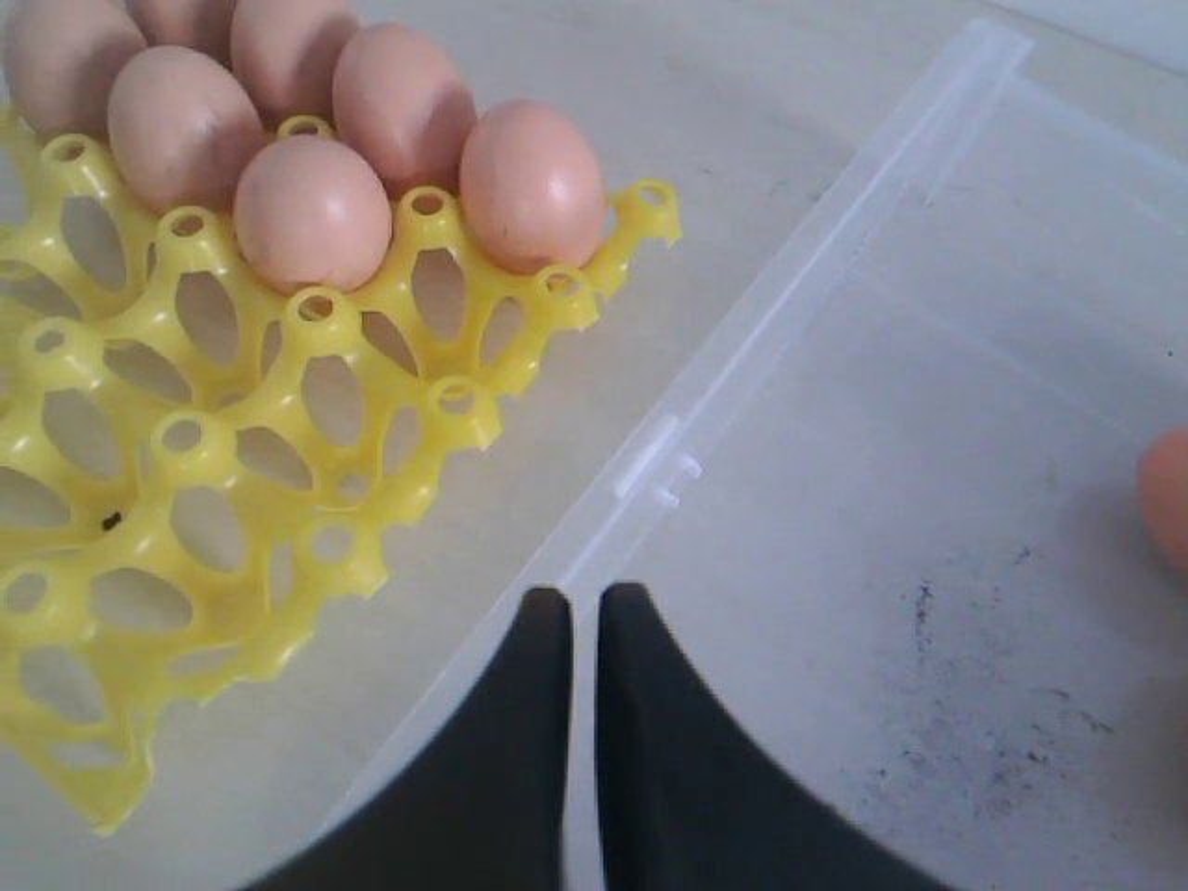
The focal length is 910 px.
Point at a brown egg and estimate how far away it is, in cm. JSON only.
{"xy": [533, 203], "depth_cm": 26.3}
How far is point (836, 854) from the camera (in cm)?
6.4
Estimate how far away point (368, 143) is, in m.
0.273
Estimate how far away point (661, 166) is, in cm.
34.9
